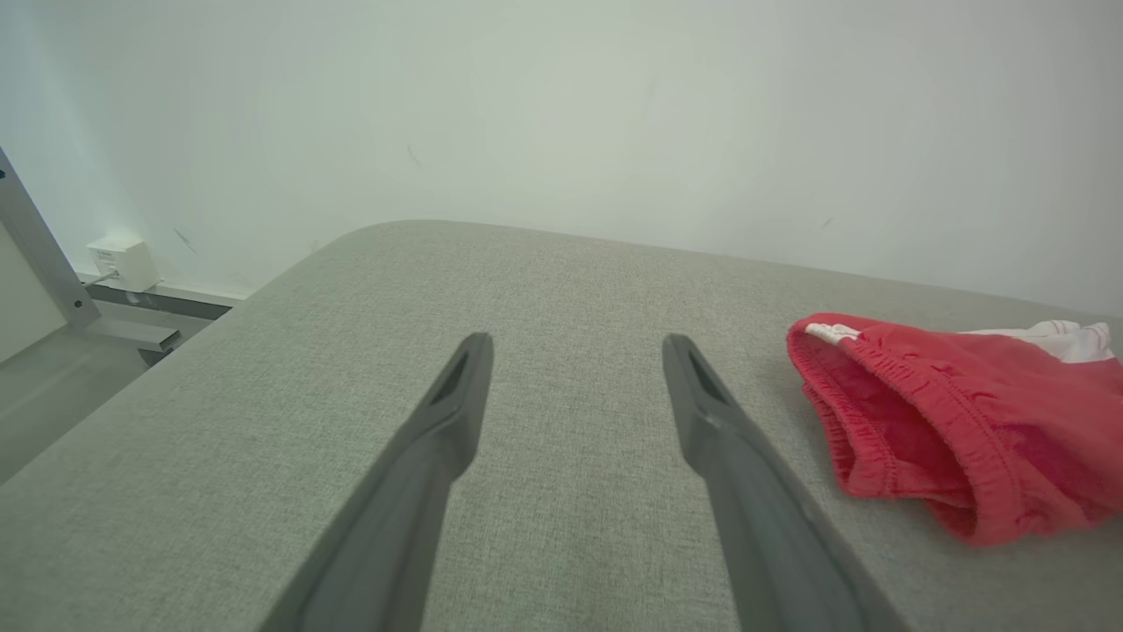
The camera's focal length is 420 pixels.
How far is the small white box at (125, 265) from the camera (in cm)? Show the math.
Physical size ≈ 11.5 cm
Edge pixels: (112, 234), (136, 291)
Apparent size = sqrt((136 - 112)^2 + (291 - 234)^2) = 62 px
Distance from the camera = focal length * physical size / apparent size = 420 * 11.5 / 62 = 77.9 cm
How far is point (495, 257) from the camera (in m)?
0.384
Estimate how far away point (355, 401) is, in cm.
23.6
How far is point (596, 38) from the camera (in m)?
0.498
